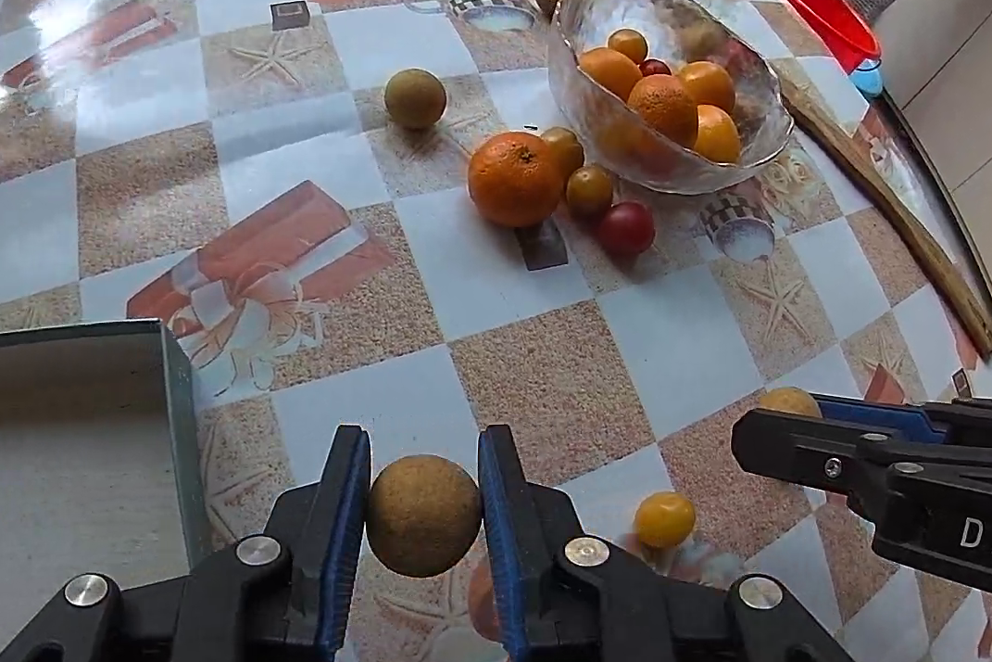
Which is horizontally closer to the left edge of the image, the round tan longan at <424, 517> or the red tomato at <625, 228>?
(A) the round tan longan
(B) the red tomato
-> A
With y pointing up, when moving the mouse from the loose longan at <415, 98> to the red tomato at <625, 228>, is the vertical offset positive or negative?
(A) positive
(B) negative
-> B
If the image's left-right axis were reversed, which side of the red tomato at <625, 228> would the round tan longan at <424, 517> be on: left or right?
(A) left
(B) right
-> B
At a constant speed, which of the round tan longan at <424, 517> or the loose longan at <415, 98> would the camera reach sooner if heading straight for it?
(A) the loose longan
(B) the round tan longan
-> B
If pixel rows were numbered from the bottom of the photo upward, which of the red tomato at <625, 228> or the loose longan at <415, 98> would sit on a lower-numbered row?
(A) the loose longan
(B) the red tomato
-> B
